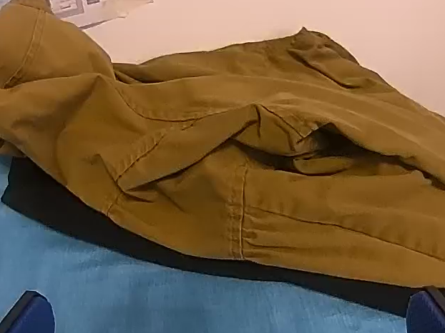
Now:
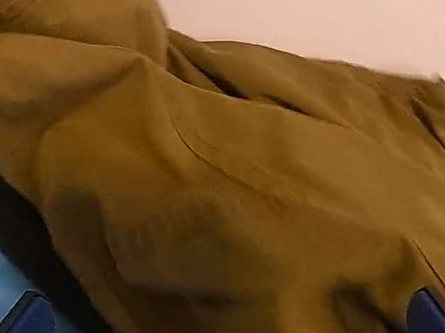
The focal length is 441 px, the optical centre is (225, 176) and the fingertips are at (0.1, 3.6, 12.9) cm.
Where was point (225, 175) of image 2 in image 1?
[163, 120]
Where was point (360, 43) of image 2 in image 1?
[239, 27]
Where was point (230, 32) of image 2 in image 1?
[154, 53]
